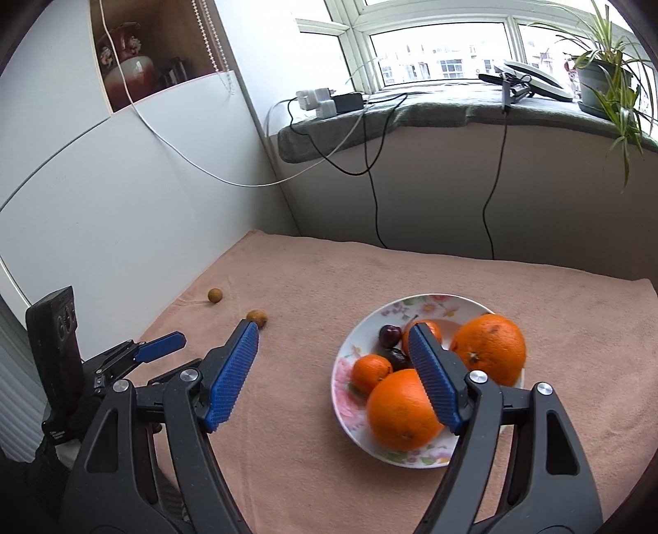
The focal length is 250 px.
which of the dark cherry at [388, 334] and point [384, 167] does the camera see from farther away Point [384, 167], by depth.
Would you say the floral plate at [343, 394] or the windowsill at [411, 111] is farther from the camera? The windowsill, I'd say.
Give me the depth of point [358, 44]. 83.9 cm from the camera.
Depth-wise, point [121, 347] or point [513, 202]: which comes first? Point [121, 347], by the look of it.
